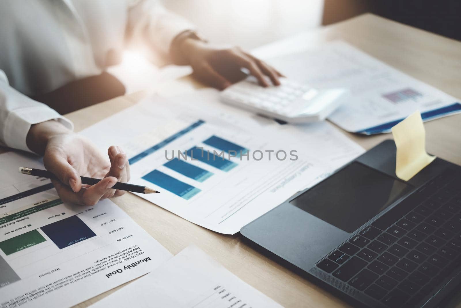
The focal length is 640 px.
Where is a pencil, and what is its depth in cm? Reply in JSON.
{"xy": [90, 180], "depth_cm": 70.5}
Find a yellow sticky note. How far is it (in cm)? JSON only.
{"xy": [410, 146], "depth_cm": 74.6}
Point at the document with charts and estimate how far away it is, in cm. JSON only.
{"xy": [199, 164], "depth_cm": 77.7}
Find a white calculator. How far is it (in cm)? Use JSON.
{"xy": [285, 100], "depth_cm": 89.8}
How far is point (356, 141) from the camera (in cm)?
83.9
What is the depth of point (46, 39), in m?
1.134
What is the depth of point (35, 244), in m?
0.652
